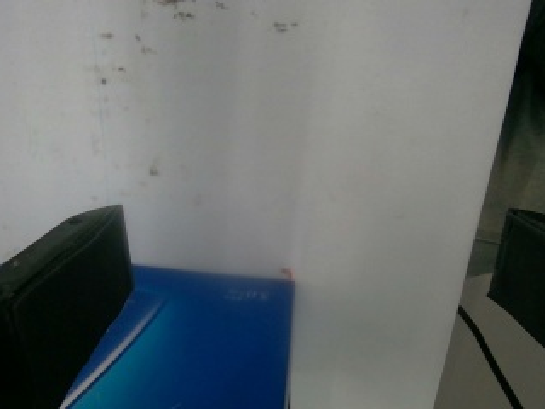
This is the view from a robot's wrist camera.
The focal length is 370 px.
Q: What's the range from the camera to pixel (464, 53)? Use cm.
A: Roughly 25.1 cm.
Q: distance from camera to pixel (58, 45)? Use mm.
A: Roughly 272 mm.
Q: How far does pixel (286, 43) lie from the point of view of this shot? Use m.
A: Roughly 0.259 m.
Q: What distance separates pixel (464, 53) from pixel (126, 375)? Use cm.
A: Roughly 29.2 cm.
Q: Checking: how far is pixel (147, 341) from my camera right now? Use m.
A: Roughly 0.228 m.
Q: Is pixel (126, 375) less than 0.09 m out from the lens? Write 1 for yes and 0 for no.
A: 0
